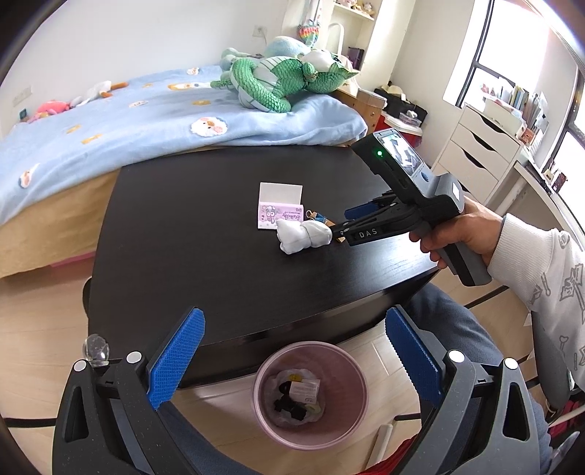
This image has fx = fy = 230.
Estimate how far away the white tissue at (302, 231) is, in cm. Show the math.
Actual size ≈ 6.2 cm
Edges: (278, 238), (327, 226)
Size in pixels = √((327 - 278)² + (238 - 226)²) = 50 px
Distance = focal length × actual size / size in pixels = 230 × 6.2 / 50 = 28.5 cm
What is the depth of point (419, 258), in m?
0.331
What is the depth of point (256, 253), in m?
0.280
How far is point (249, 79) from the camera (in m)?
0.434
